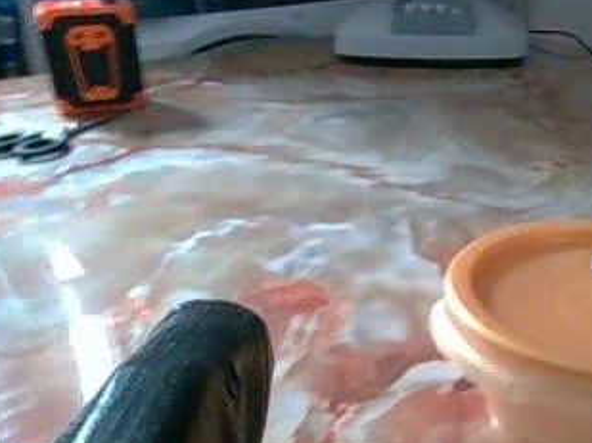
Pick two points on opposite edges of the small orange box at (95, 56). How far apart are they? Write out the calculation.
Real span ≈ 7.4 cm
Opposite edges: (49, 63), (136, 51)
Span in the image = √((136 - 49)² + (63 - 51)²) = 88 px
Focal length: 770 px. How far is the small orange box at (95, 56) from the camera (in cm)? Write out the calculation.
Distance = focal length × real span / span in the image = 770 × 7.4 / 88 = 64.8 cm
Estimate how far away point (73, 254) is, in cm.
44.2
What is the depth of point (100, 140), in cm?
62.6
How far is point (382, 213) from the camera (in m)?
0.498
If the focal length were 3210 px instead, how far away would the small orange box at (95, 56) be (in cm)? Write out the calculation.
Distance = focal length × real span / span in the image = 3210 × 7.4 / 88 = 269.9 cm
